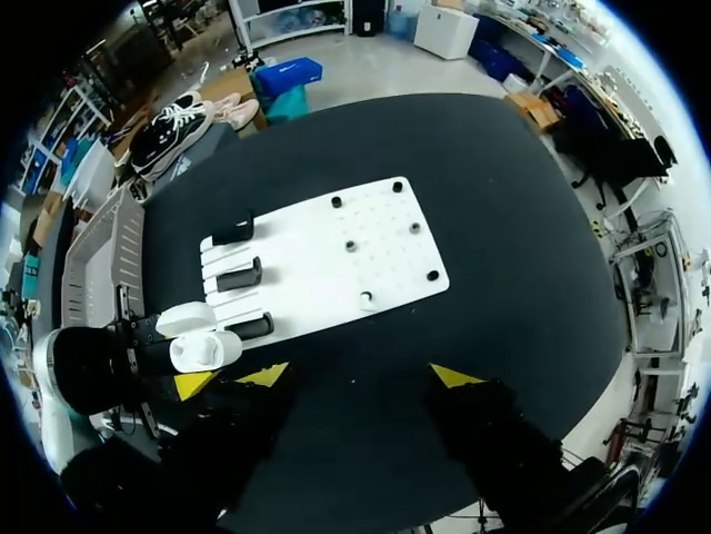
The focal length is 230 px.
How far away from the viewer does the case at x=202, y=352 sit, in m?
0.112 meters

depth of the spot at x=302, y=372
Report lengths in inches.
9.9 inches

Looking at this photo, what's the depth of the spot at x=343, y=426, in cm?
23.9 centimeters

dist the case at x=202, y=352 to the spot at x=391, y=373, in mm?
200 millimeters

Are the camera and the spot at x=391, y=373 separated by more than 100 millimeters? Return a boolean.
true

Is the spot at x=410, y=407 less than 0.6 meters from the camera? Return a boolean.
true

